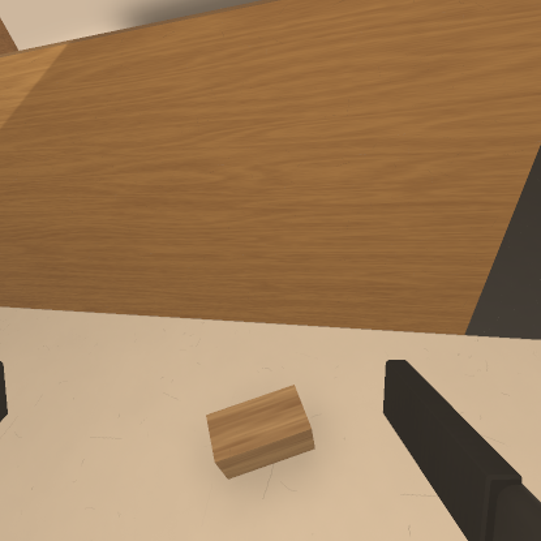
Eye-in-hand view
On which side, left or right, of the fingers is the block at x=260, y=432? right
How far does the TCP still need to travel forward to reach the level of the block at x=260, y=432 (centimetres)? approx. 15.8 cm
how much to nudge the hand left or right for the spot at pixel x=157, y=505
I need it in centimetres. 4.9 cm left
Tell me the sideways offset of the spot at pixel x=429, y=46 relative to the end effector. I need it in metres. 0.230 m right
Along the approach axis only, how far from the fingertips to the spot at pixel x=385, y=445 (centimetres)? approx. 17.1 cm
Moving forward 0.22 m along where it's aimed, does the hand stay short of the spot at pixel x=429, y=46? yes
